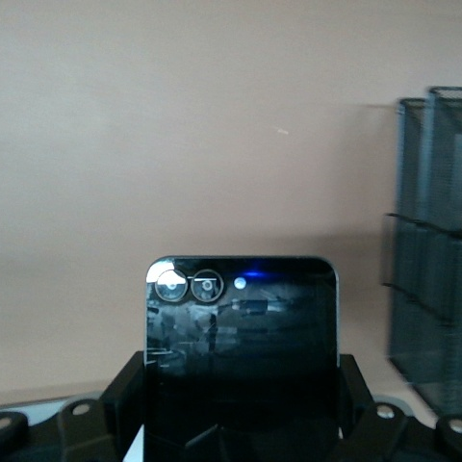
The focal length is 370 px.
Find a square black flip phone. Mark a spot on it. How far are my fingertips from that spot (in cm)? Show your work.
Where the fingertips would meet: at (247, 368), depth ≈ 16.4 cm
Square black flip phone: at (243, 356), depth ≈ 14.2 cm
Ahead = object depth - fingertip depth = 14.2 - 16.4 = -2.2 cm
Right of the fingertips ≈ 0.0 cm
Down from the fingertips ≈ -1.2 cm
Total distance = sqrt(ahead^2 + right^2 + down^2) = sqrt((-2.2)^2 + 0.0^2 + (-1.2)^2) = 2.5 cm
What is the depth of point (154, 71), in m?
0.392
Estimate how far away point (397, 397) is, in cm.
49.5
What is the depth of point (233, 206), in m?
0.427
